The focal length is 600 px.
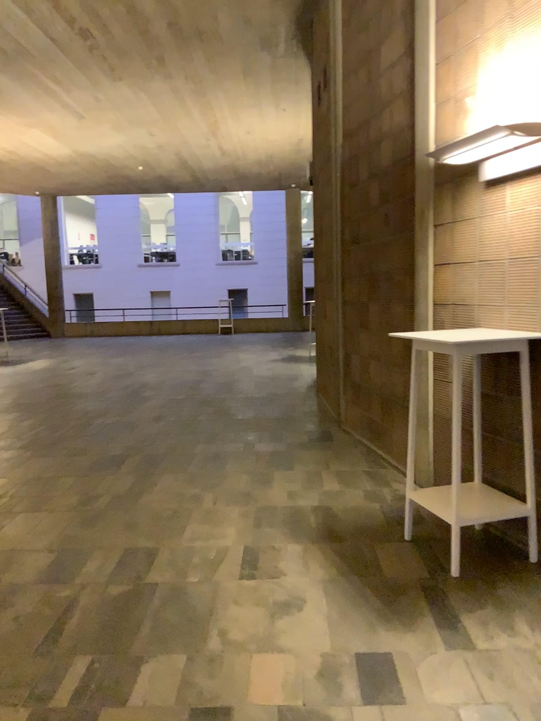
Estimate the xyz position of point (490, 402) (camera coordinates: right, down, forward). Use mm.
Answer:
(1268, 288, 3441)

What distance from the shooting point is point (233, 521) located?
12.2 feet

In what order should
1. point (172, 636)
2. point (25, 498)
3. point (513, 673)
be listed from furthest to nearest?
point (25, 498), point (172, 636), point (513, 673)

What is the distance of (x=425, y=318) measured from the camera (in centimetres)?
405

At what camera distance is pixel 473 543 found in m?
3.32

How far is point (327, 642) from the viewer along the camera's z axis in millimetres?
2438

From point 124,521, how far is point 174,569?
778 mm

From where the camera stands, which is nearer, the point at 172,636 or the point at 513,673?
the point at 513,673

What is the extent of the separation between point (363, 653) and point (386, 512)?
1500mm

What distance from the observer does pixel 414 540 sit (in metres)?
3.34

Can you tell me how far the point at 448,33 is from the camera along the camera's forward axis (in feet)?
12.1

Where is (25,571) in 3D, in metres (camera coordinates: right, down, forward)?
(-1.26, 1.13, 3.10)

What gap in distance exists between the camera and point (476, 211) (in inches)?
137

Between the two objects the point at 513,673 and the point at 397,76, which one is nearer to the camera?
the point at 513,673

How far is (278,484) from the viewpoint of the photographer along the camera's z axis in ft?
14.4

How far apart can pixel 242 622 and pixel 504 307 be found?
212 cm

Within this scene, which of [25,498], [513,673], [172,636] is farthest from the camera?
[25,498]

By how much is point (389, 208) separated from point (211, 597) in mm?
3145

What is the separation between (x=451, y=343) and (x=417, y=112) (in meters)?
1.86

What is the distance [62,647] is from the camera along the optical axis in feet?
8.01

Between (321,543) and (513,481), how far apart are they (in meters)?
1.11

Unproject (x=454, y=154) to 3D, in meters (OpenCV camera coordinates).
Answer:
(0.97, -1.04, 3.14)
